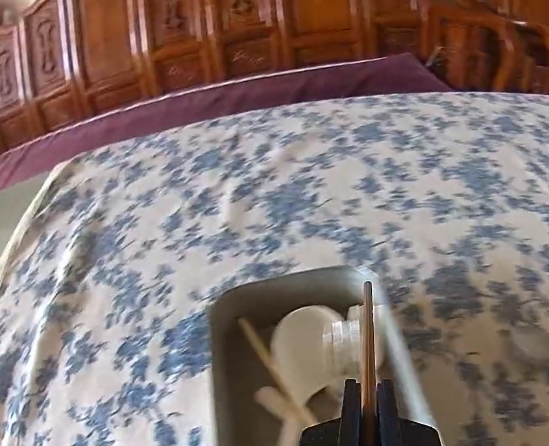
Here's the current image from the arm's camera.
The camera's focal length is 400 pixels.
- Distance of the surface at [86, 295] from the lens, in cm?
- 39.8 cm
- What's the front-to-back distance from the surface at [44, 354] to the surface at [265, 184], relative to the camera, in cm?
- 15.0 cm
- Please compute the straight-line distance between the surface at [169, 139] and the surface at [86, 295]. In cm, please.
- 33.5 cm
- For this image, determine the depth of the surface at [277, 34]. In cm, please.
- 119.6 cm
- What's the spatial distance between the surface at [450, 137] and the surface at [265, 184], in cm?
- 27.4 cm
